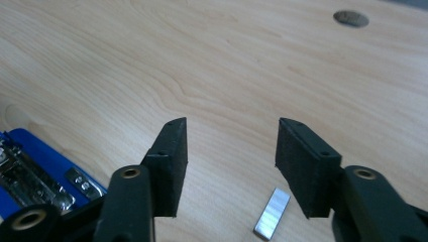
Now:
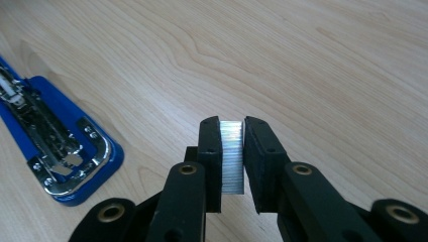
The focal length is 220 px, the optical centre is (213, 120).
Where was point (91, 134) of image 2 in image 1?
[82, 185]
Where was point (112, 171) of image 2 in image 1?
hidden
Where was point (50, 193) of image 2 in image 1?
out of view
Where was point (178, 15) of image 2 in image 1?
[161, 61]
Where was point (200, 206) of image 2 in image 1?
on the gripper
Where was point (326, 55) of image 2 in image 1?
[300, 90]
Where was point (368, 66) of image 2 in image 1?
[337, 96]
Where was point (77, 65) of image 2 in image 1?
[61, 114]
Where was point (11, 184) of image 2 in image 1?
out of view
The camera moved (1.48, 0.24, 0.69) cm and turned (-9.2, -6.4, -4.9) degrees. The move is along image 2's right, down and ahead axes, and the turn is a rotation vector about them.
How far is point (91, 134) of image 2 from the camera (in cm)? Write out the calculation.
Same point in image 1: (82, 185)
Lens distortion: small
Corrected for the turn = (82, 185) rotated by (9.2, 6.4, 4.9) degrees = (113, 136)
Shift in x = 113 - 91 = 22 px
Pixels from centre = 113 - 213 = -100 px
Depth = (focal length · move right - pixels from centre · move ahead) / shift = (220 · 1.48 - (-100) · 0.69) / 22 = (325.6 - (-69)) / 22 = 394.6 / 22 = 17.9 cm
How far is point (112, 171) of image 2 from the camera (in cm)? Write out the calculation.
Same point in image 1: hidden, so can't triangulate
Estimated depth ≈ 17.0 cm
